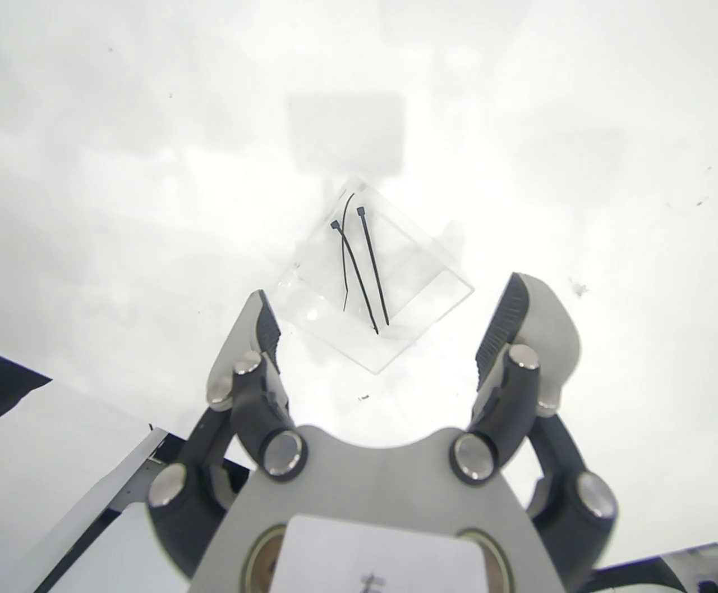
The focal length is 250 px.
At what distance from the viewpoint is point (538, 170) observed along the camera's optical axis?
5.97 inches

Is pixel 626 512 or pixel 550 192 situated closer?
pixel 550 192

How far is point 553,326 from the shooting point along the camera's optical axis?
3.13 inches

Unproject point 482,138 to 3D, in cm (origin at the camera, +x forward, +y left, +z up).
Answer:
(14.5, -5.9, 8.1)

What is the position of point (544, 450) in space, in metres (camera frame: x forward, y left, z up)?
(0.070, -0.046, -0.048)

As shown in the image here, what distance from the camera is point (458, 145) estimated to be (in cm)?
14.7

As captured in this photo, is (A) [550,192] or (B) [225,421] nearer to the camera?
(B) [225,421]

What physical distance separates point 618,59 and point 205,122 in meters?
0.23

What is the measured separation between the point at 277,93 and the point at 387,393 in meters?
0.25

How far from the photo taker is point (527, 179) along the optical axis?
15.4 centimetres

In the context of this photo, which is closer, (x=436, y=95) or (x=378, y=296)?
(x=436, y=95)

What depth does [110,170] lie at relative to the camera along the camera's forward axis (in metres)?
0.16

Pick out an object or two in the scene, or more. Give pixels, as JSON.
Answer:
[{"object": "clear tray", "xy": [431, 279]}]

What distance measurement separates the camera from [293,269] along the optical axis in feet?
0.61

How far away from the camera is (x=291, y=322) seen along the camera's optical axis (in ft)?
0.69

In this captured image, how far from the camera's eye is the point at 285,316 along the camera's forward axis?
207mm

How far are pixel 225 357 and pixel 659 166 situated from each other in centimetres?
24.6

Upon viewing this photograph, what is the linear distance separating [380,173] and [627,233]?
16.8cm
